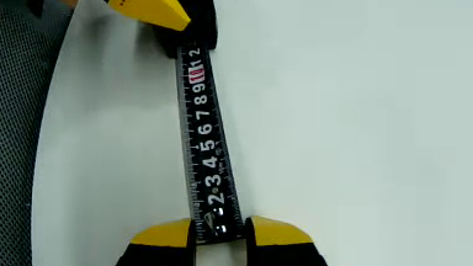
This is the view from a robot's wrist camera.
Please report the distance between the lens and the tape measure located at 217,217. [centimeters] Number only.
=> 11.5
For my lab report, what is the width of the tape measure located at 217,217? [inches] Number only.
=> 0.9
